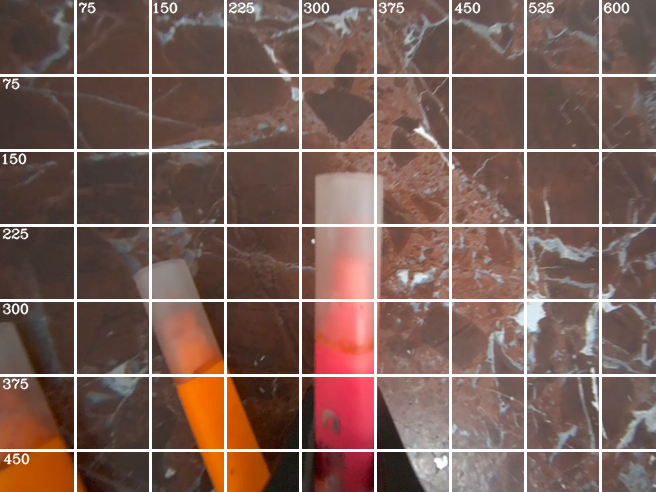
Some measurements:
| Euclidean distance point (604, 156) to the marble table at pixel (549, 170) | 5 centimetres |
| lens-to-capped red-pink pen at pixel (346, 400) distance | 6 centimetres |
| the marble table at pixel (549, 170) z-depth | 15 centimetres |
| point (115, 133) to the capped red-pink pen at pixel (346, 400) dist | 12 centimetres |
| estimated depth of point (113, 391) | 10 centimetres |
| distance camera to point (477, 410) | 12 centimetres |
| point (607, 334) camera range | 14 centimetres |
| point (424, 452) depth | 11 centimetres |
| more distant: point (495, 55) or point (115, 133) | point (495, 55) |
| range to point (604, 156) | 16 centimetres |
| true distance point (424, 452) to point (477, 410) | 3 centimetres |
